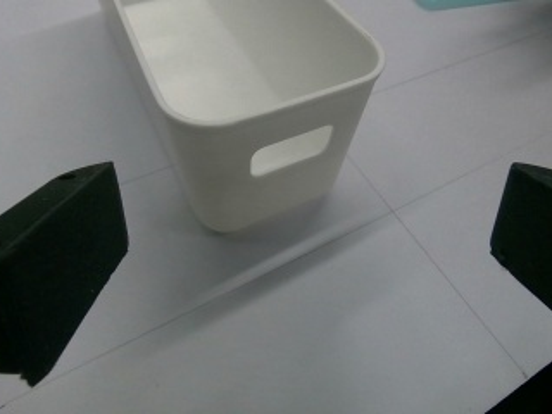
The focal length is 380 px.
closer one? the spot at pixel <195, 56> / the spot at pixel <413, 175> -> the spot at pixel <413, 175>
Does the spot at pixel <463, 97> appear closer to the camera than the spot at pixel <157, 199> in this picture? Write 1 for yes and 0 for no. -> 0
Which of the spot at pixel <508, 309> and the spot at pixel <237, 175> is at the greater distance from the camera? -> the spot at pixel <508, 309>
